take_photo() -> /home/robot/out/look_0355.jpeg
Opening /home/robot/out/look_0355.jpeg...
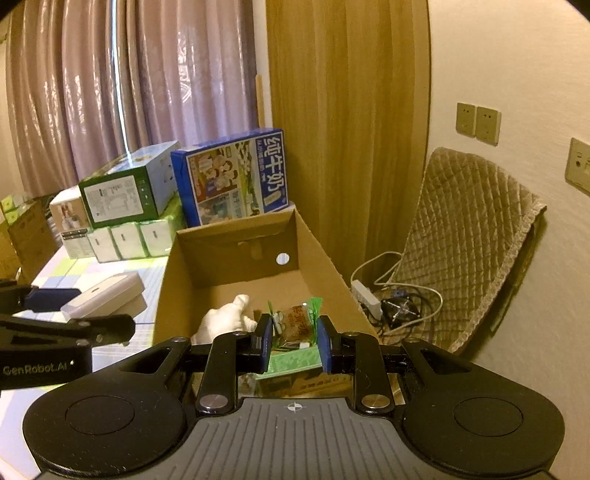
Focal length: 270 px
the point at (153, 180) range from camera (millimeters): 537
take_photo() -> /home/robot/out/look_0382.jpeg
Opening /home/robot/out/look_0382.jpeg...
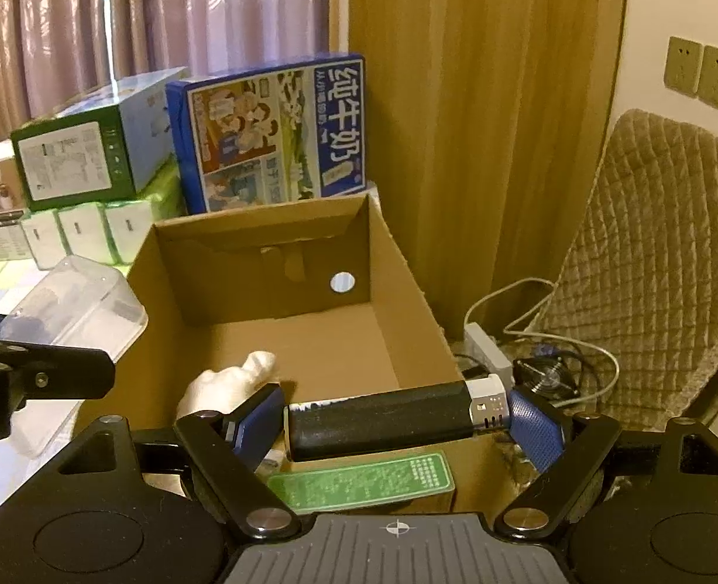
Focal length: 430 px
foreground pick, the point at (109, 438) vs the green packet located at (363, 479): point at (109, 438)
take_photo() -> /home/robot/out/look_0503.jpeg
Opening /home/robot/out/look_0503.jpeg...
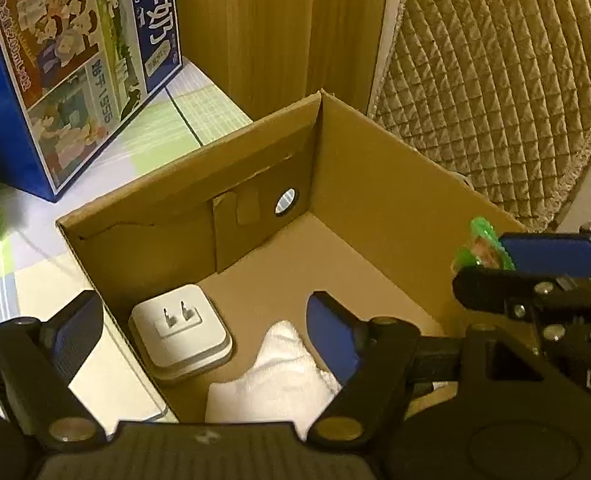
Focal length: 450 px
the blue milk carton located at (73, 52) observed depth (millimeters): 355
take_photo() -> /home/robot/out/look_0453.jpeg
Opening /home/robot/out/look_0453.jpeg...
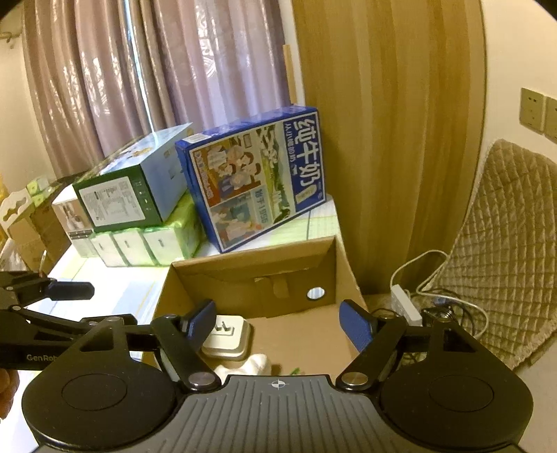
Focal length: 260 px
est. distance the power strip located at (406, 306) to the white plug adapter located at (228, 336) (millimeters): 507
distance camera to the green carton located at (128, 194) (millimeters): 416
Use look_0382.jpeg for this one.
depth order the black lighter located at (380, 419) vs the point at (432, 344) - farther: point at (432, 344)
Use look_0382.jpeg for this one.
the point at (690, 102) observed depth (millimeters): 483
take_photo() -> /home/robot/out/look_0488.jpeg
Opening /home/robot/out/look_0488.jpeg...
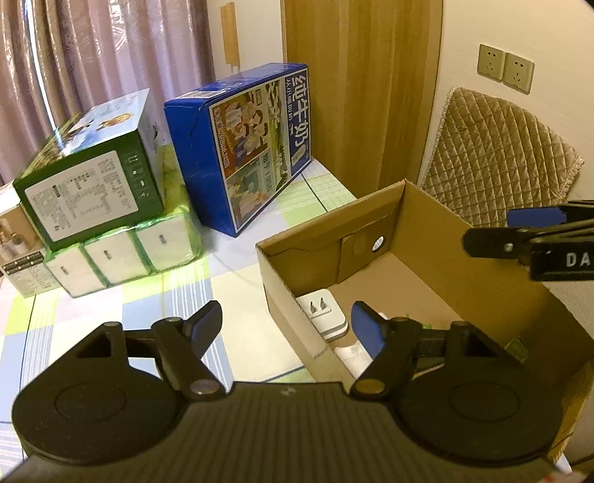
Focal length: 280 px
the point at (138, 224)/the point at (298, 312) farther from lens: point at (138, 224)
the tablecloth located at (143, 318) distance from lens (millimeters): 346
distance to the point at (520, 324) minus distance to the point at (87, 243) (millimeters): -74
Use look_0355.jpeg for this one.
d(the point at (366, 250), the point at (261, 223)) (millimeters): 608
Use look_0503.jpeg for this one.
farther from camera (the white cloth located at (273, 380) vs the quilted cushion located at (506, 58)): quilted cushion
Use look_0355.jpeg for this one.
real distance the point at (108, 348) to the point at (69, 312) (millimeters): 334
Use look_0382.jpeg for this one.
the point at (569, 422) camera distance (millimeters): 94
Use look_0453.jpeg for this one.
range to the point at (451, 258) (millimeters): 650
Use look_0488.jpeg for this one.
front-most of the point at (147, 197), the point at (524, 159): point at (147, 197)
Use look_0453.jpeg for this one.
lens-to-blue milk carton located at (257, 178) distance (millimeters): 480
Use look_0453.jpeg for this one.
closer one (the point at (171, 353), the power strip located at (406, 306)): point at (171, 353)
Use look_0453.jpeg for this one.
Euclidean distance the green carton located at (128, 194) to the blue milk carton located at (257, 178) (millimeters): 245
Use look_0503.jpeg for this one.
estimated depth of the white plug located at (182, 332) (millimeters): 302
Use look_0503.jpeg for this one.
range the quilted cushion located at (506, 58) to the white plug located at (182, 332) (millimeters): 609
